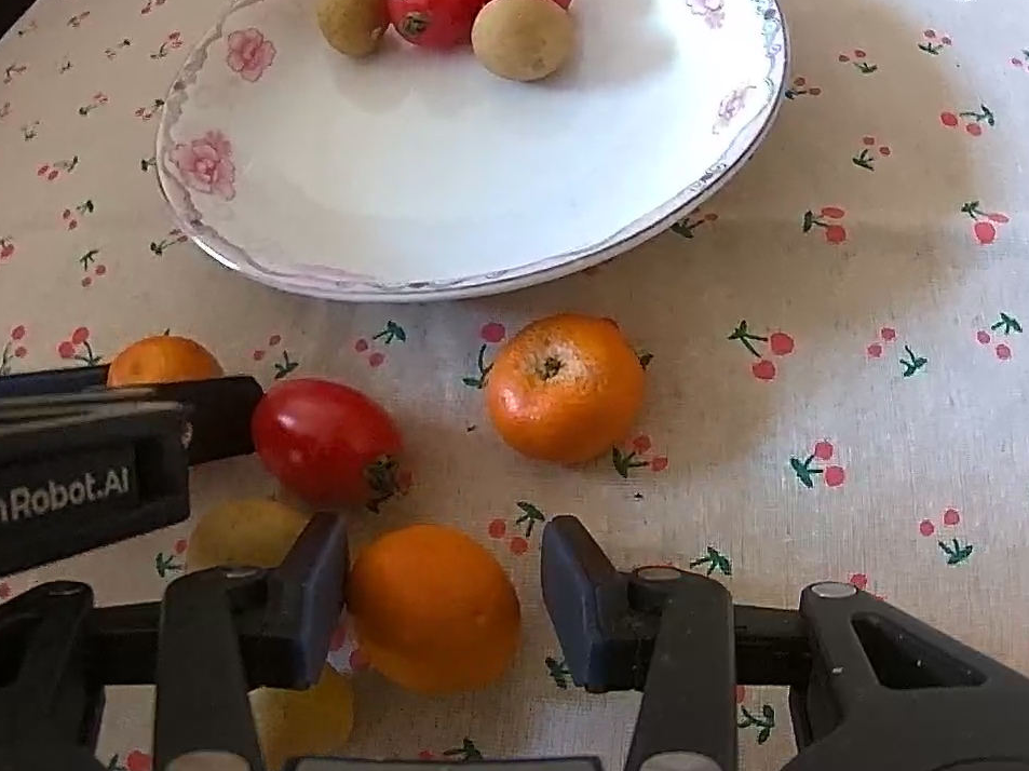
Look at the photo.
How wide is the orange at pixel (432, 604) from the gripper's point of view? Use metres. 0.027
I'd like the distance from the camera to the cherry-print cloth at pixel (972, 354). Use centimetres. 16.6
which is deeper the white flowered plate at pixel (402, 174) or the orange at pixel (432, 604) white flowered plate
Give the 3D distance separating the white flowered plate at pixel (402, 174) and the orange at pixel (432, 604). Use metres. 0.143
